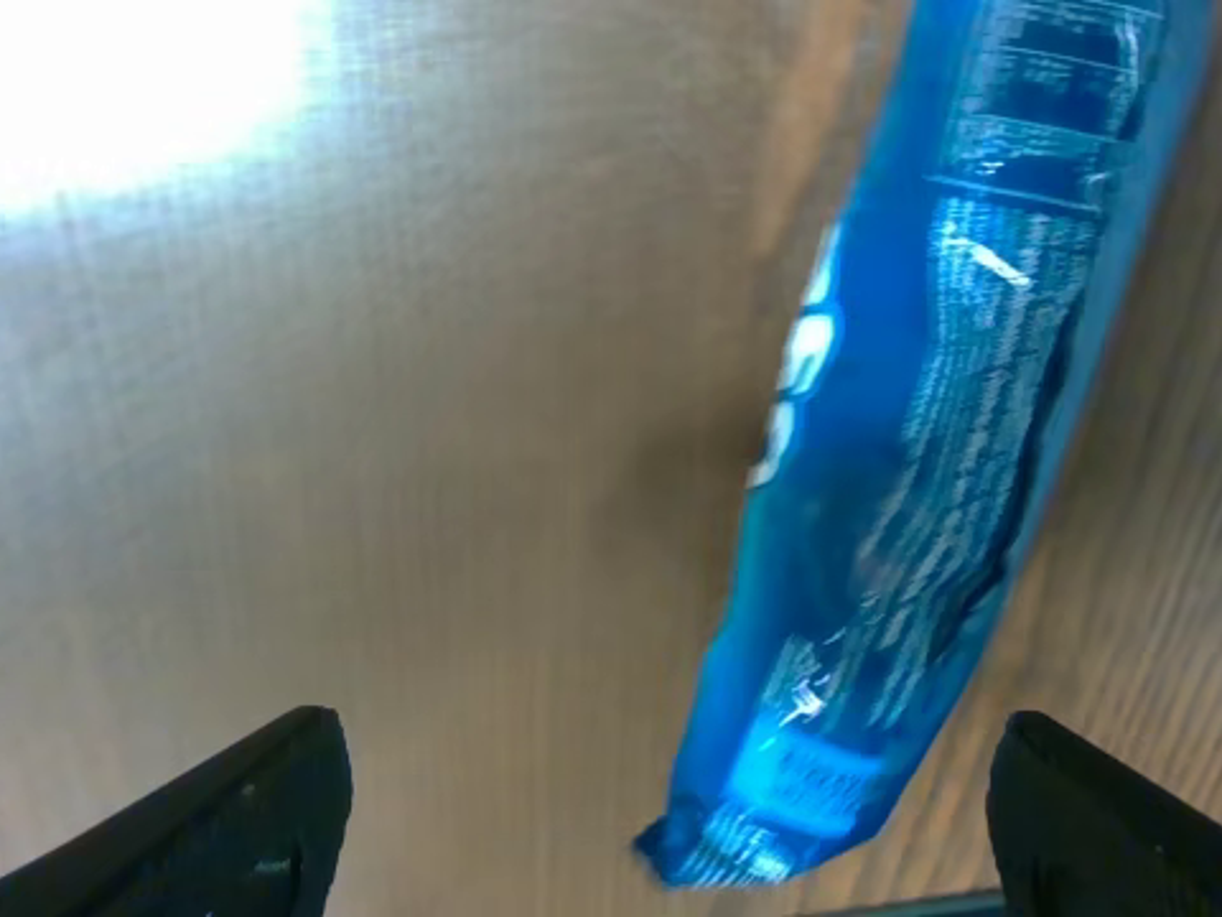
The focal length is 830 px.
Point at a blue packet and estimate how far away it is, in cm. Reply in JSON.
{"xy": [989, 230], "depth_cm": 11.3}
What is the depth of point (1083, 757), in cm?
7.9
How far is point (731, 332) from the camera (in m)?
0.153
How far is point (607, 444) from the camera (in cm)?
16.1
